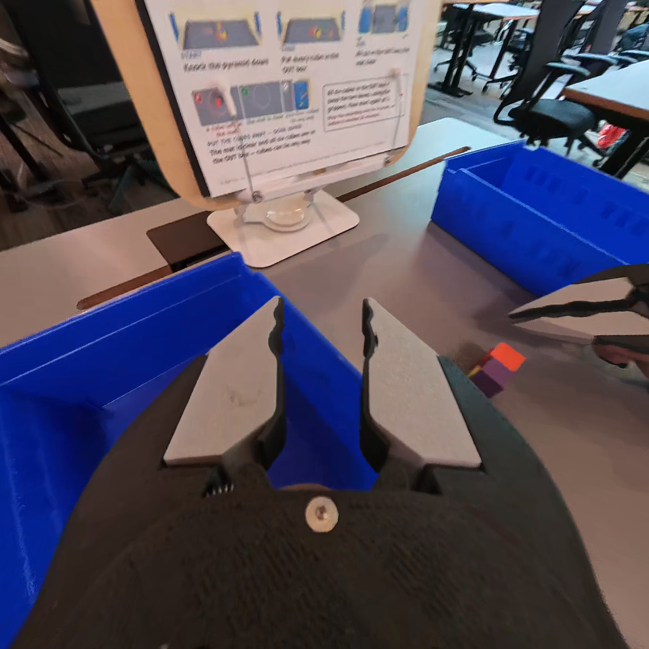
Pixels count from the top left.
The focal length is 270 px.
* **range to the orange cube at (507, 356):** 277 mm
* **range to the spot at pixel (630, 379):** 328 mm
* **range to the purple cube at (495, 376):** 263 mm
